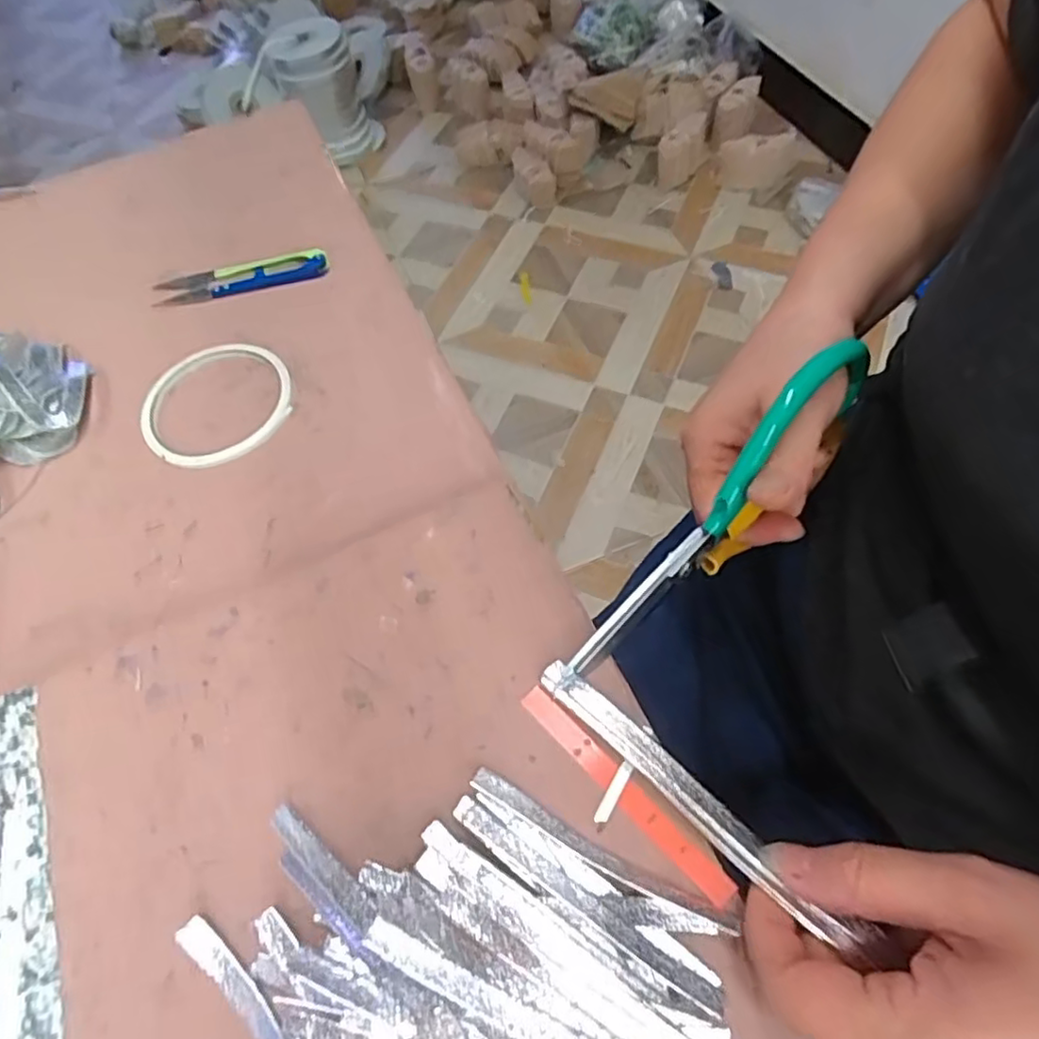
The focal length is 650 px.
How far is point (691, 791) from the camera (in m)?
0.236
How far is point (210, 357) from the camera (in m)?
0.384
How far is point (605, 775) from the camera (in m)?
0.246
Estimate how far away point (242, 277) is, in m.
0.436
